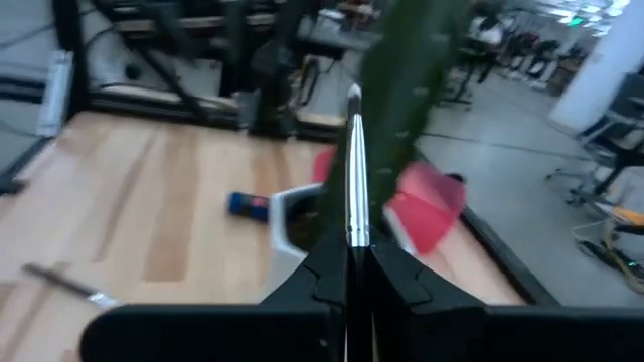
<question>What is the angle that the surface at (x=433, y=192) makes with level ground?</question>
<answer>79 deg</answer>
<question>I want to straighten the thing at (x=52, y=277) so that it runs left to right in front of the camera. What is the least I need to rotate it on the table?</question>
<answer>16 deg</answer>
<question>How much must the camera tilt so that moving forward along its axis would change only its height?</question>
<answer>58 deg</answer>
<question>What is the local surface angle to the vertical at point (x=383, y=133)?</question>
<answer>7 deg</answer>
